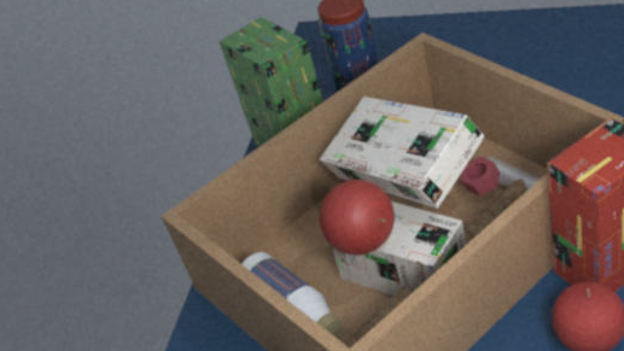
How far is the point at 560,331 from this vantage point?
2.713 ft

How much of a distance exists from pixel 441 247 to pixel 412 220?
5.3 cm

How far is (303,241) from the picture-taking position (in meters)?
1.048

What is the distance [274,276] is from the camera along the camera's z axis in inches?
37.43

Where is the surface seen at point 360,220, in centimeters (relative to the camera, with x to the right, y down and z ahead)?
(4.7, 4.3, 86.2)

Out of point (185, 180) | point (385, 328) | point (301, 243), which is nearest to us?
point (385, 328)

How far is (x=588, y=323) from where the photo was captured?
806 millimetres

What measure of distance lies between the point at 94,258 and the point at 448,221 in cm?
144.6

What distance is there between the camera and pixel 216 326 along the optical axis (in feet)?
3.239

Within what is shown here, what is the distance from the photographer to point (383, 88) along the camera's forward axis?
3.552 feet

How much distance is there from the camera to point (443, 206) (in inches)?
40.85

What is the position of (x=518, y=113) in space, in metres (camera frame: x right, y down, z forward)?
(0.243, -0.072, 1.027)

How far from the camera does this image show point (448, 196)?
3.442ft

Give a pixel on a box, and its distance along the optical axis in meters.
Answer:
[605, 205], 0.801 meters

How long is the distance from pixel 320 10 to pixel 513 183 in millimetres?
338

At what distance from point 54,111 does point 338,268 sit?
6.331ft

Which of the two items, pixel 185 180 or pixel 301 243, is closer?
pixel 301 243
